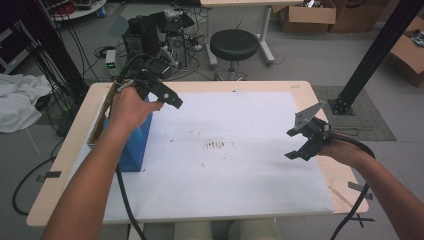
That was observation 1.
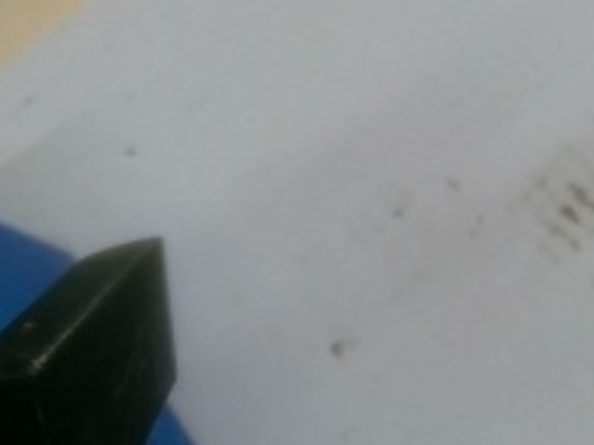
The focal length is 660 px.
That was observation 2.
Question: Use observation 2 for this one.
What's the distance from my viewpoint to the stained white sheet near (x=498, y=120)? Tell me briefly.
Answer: Somewhere near 0.340 m.

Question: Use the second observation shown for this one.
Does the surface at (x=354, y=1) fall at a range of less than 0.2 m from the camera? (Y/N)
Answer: N

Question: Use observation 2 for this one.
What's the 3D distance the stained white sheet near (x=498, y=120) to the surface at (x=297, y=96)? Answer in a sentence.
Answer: They're about 0.107 m apart.

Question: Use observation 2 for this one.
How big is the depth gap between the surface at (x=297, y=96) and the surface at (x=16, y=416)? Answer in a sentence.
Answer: The surface at (x=297, y=96) is 0.292 m farther back.

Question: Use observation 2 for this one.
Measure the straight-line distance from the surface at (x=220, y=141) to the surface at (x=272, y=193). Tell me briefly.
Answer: Straight line: 0.041 m.

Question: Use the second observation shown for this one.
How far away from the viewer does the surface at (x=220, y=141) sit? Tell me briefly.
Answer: About 0.362 m.

